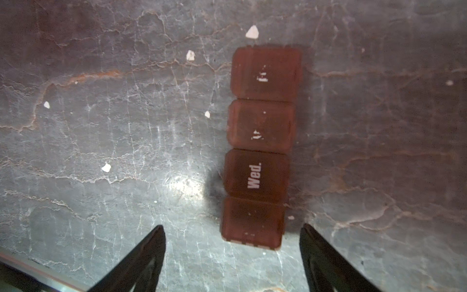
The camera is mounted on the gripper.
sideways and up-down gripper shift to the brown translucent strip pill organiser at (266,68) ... 2.3cm to the right, then 8.0cm up
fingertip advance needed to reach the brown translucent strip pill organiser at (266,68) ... 4.3cm
